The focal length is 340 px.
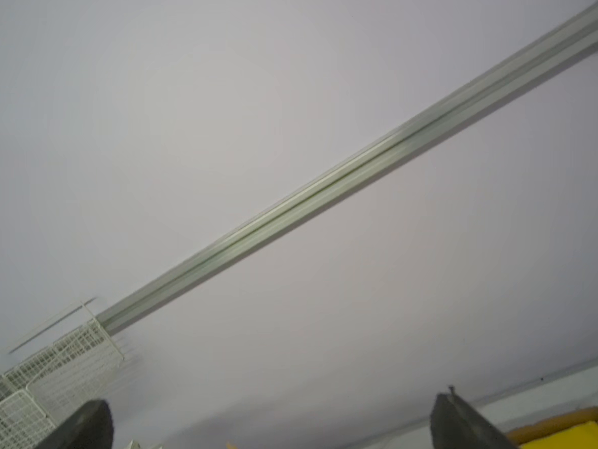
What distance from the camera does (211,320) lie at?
563 millimetres

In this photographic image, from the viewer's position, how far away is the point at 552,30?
1.307 ft

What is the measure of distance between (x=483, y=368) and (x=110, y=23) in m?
0.709

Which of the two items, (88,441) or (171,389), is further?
(171,389)

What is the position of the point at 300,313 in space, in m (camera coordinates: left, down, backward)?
(0.001, 0.131, -0.545)

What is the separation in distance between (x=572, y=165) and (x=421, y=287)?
0.230 m

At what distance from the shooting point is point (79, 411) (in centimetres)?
8.1

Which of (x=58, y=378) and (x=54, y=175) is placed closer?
(x=54, y=175)

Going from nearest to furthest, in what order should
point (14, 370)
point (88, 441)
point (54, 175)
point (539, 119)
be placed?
point (88, 441) → point (539, 119) → point (54, 175) → point (14, 370)

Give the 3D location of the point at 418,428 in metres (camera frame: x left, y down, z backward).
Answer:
(-0.184, 0.298, -0.559)

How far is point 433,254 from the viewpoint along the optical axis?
50.0 centimetres

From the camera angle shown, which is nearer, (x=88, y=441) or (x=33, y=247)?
(x=88, y=441)

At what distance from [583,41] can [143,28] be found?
1.674 ft

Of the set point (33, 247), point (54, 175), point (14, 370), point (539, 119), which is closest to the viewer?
point (539, 119)

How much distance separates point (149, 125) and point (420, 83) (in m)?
0.365

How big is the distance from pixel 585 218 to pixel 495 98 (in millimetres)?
201

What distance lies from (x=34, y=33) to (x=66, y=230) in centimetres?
27.6

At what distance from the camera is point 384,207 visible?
1.589 feet

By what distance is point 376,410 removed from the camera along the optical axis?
58.9 cm

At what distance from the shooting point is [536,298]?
1.669 ft

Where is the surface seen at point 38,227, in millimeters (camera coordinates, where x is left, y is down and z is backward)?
(440, 4, -536)

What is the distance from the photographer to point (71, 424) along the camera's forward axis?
0.253ft

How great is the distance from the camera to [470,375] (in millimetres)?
554
